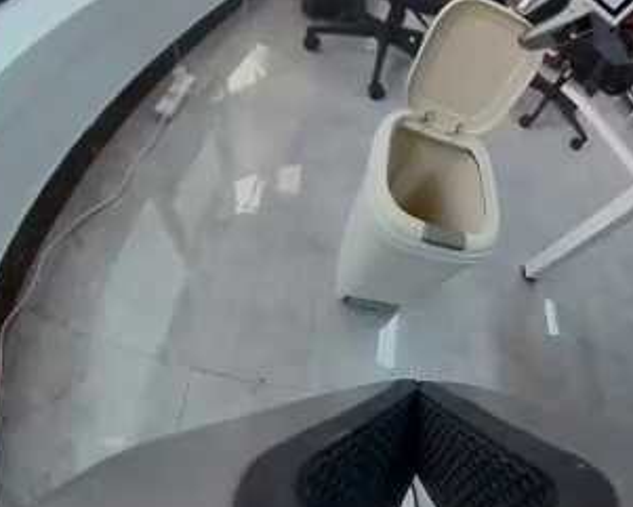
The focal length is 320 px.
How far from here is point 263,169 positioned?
2.955 feet

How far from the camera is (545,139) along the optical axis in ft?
4.14

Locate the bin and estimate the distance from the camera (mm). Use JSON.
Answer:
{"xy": [409, 228], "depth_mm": 407}

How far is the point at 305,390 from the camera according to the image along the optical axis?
66.8 centimetres

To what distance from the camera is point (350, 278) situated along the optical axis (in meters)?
0.64

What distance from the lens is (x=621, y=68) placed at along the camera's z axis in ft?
2.76

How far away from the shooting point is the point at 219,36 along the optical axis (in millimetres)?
1160

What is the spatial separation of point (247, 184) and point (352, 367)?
541 mm

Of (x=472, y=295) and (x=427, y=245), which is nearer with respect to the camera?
(x=427, y=245)

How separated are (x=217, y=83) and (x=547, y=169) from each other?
141.0cm

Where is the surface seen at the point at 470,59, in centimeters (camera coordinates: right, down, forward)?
(23.3, -31.7, 41.8)

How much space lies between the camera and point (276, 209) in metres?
0.85

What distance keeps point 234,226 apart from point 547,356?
944mm

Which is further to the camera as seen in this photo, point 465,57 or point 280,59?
point 280,59

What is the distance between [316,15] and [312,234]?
120.1 centimetres

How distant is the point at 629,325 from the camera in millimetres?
827

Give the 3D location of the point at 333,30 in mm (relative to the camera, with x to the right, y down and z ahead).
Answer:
(24, -919, 1160)

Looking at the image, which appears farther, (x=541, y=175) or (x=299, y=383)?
(x=541, y=175)
